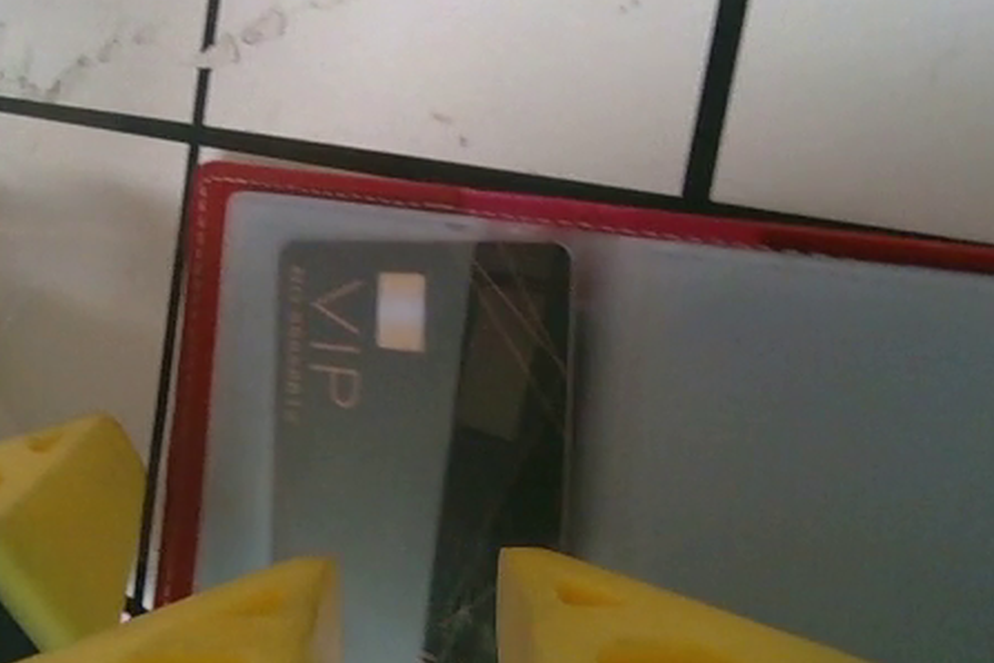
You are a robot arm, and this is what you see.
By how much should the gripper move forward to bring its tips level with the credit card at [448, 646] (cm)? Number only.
2.0

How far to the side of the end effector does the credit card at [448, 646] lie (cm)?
0.5 to the right

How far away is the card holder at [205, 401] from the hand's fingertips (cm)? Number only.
8.5

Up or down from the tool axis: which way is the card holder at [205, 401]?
down

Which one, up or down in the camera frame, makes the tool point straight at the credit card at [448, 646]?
down

